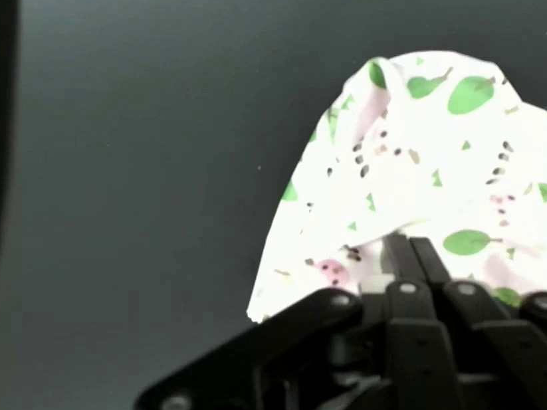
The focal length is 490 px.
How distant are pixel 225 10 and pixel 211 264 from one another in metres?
0.12

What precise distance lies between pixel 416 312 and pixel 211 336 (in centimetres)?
18.1

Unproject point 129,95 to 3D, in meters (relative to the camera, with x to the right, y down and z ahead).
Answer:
(-0.064, -0.050, 0.230)

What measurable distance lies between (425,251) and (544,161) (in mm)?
81

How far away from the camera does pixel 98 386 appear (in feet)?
1.01

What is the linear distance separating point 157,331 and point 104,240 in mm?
60

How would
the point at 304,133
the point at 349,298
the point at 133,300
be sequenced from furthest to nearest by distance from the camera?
the point at 133,300, the point at 304,133, the point at 349,298

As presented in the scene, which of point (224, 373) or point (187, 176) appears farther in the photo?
point (187, 176)

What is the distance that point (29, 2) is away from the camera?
0.732ft

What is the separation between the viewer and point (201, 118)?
0.23m

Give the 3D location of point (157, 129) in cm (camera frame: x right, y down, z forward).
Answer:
(-5.3, -3.5, 23.3)

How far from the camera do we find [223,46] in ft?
0.70

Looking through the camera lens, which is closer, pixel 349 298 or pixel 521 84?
pixel 349 298

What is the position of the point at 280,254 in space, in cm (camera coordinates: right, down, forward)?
(0.4, 2.3, 22.4)

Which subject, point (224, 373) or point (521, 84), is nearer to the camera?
point (224, 373)

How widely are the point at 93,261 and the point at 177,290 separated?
0.05m

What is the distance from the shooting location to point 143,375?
29.6 centimetres

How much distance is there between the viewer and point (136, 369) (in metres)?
0.29

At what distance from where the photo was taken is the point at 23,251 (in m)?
0.28

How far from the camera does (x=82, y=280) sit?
277mm

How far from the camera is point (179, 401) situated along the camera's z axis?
0.09 meters

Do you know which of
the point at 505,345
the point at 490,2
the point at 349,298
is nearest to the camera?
the point at 505,345

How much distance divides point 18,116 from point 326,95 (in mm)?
148
